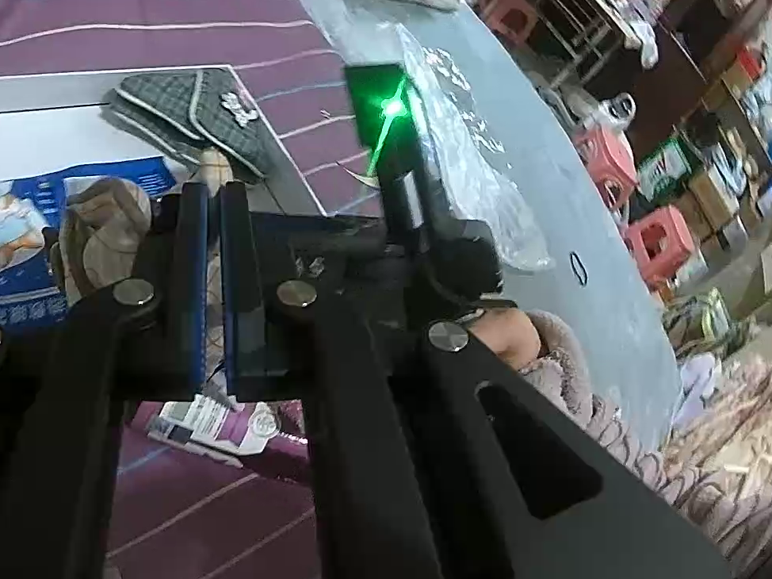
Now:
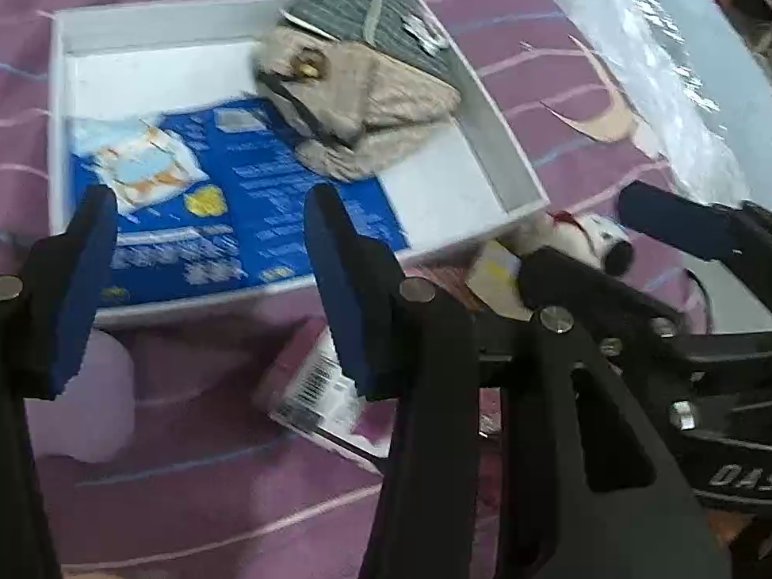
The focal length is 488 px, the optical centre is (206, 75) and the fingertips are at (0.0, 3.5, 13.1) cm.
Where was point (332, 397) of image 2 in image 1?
[197, 414]
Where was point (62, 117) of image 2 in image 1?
out of view
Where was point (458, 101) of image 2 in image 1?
[266, 165]
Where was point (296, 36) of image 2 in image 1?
[129, 109]
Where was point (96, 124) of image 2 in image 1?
out of view
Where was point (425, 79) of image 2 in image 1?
[238, 148]
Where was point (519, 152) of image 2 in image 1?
[318, 206]
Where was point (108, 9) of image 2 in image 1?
out of view
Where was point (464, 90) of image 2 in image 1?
[271, 155]
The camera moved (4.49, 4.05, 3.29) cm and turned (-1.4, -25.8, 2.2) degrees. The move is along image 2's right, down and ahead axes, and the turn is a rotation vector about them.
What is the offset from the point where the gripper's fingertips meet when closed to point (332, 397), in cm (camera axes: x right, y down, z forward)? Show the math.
Match in image 1: (197, 414)
Lens distortion: too large to triangulate
Depth: about 16.0 cm
Right of the camera: about 5.1 cm
Down from the camera: about 12.9 cm
From the fingertips = (right, down, depth) - fingertips = (5.1, 12.9, 16.0) - (0.0, 3.5, 13.1) = (5.1, 9.4, 2.9) cm
If I closed now, would that point be between the fingertips? no
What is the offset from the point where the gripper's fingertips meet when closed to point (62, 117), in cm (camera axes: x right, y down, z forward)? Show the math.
Match in image 1: out of view, so can't triangulate
Depth: about 26.2 cm
Right of the camera: about -8.0 cm
Down from the camera: about 2.3 cm
From the fingertips = (right, down, depth) - fingertips = (-8.0, 2.3, 26.2) - (0.0, 3.5, 13.1) = (-8.0, -1.2, 13.1) cm
If I closed now, would that point be between the fingertips? no
